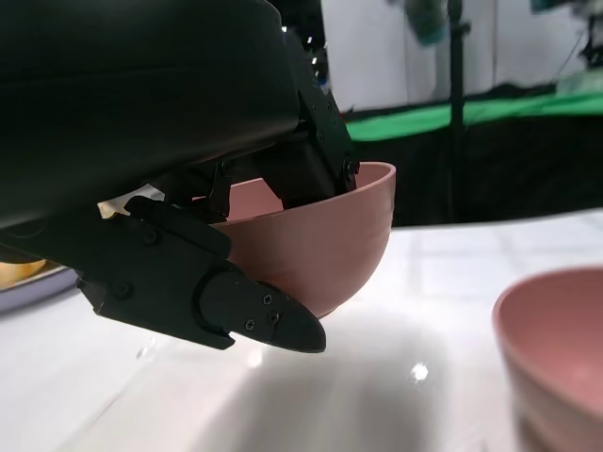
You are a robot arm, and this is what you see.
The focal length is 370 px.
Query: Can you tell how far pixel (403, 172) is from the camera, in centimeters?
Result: about 77.2 centimeters
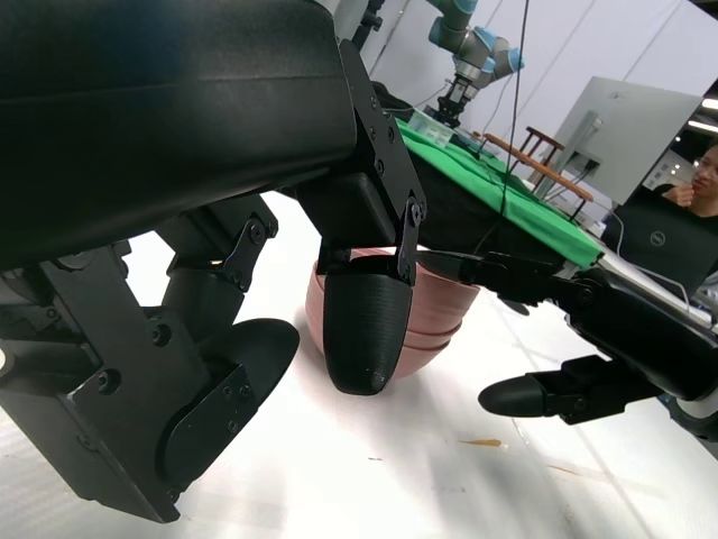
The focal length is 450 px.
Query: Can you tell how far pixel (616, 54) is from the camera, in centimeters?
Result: about 211.8 centimeters
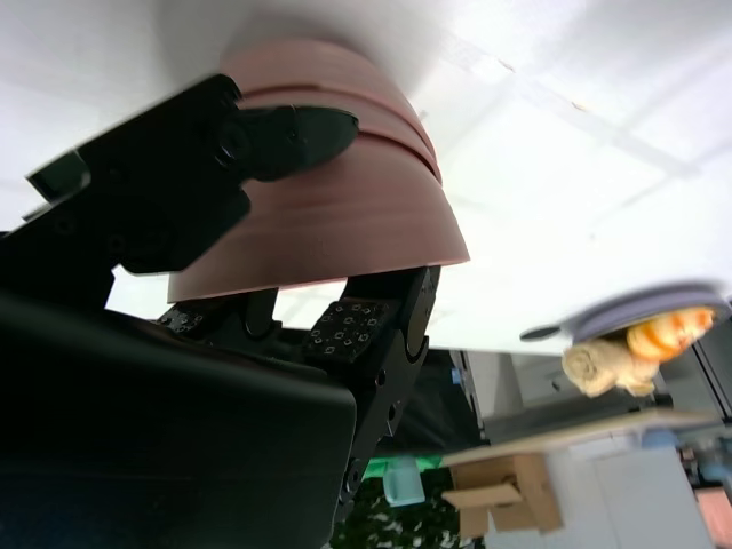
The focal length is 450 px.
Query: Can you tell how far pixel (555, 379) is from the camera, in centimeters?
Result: about 175.2 centimeters
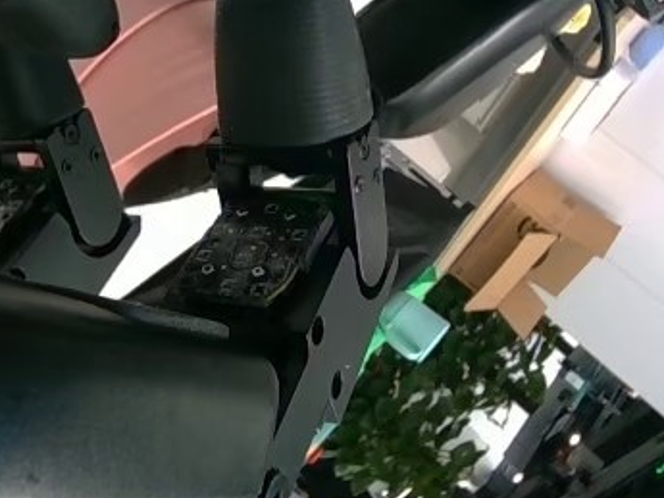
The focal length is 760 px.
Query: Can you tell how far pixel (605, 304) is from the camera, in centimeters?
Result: about 227.3 centimeters
